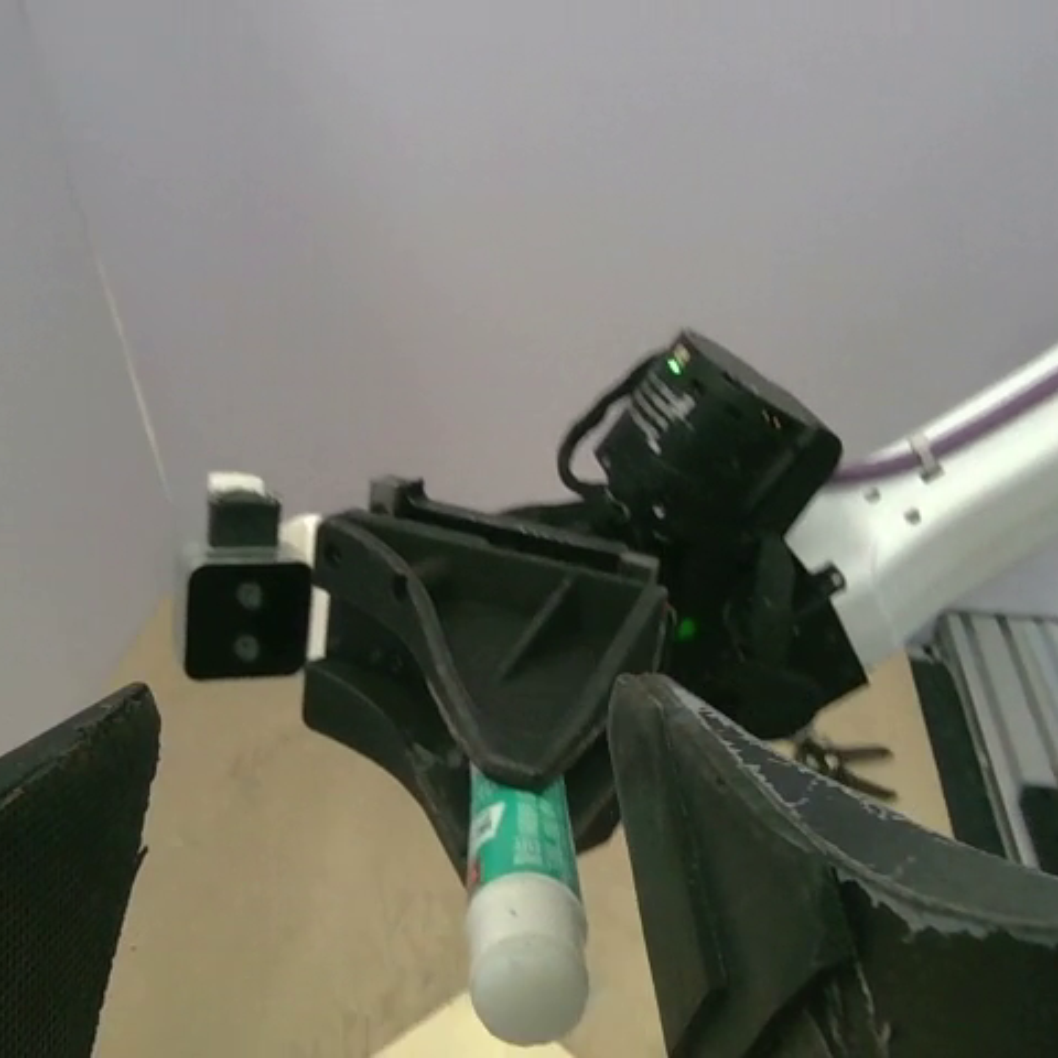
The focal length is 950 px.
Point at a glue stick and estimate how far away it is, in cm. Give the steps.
Pixel: (530, 981)
Edges: (467, 910), (582, 906)
Span in the image = √((582 - 467)² + (910 - 906)²) = 115 px
Physical span ≈ 1.8 cm
Distance = focal length · physical span / span in the image = 950 · 1.8 / 115 = 14.9 cm
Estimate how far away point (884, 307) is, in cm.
68.8
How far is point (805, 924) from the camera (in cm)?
7.2
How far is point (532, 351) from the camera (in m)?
0.77
